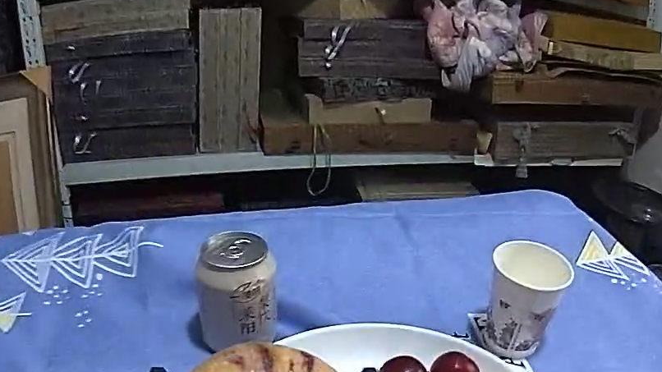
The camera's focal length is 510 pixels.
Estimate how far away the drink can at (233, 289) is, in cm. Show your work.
Actual span: about 6.1 cm
Edge pixels: (197, 293), (275, 286)
Span in the image = sqrt((275 - 197)^2 + (293 - 286)^2) = 78 px
Depth = focal length * actual span / span in the image = 510 * 6.1 / 78 = 39.9 cm
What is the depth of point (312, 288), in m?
0.487
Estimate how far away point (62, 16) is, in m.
1.132
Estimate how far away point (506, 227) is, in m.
0.578
